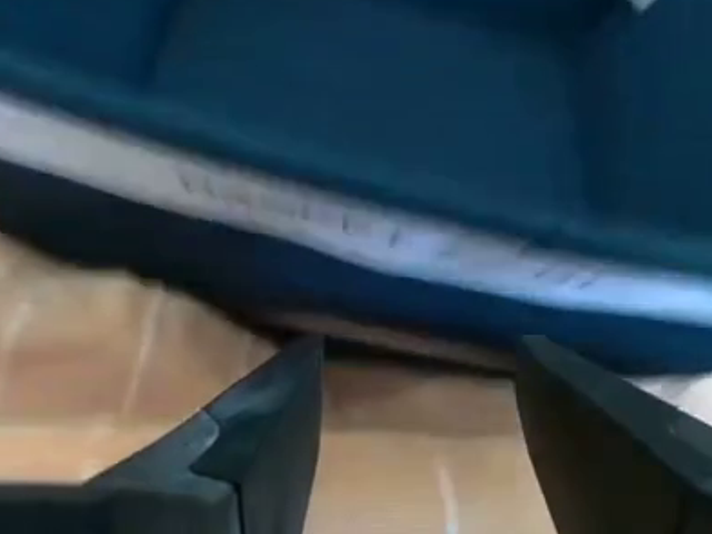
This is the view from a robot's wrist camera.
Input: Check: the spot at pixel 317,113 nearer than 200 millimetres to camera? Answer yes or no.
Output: No.
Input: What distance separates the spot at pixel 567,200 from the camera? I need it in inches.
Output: 12.2
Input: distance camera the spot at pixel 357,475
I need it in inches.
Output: 8.0
